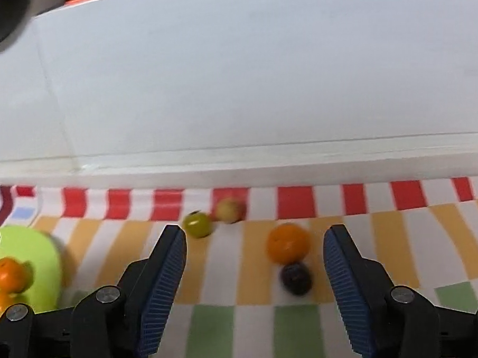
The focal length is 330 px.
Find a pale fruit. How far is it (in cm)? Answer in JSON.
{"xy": [229, 209], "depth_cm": 34.3}
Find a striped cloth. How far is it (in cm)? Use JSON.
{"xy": [234, 341], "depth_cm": 22.7}
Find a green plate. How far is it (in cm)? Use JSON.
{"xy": [41, 246], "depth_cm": 29.7}
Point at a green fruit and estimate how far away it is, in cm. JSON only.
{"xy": [198, 224], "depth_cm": 32.6}
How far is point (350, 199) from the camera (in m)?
0.357
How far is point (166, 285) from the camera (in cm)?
9.2
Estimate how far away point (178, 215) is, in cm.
36.6
